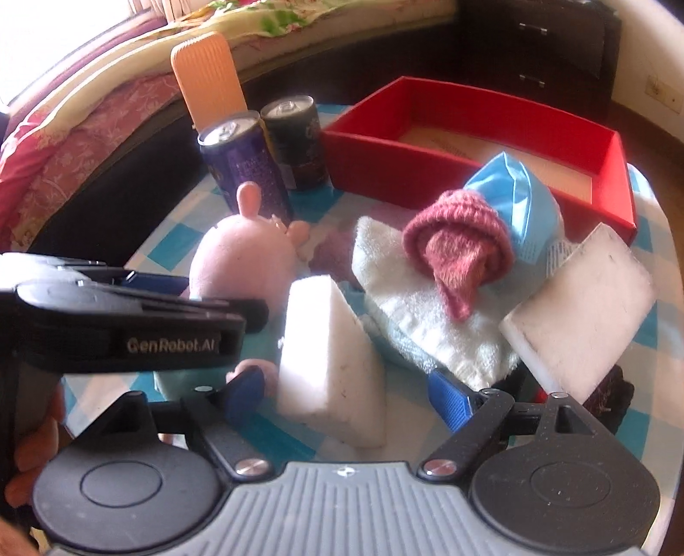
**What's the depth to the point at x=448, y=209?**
Approx. 14.2 centimetres.

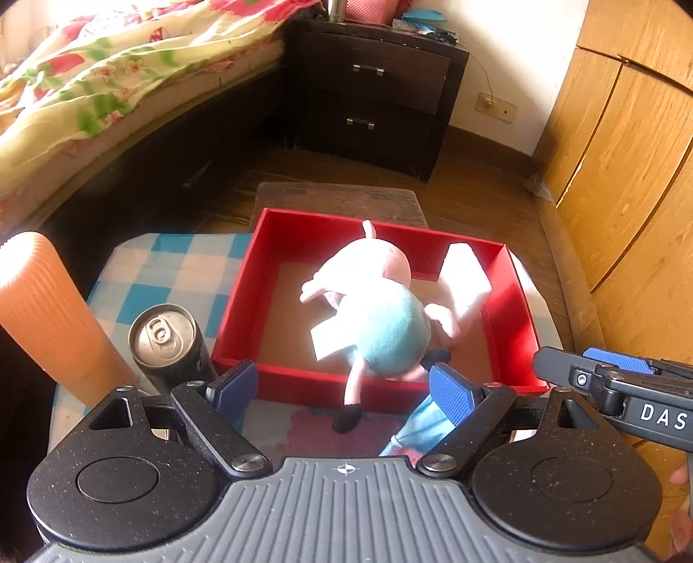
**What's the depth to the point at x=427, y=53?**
Approx. 68.8 centimetres.

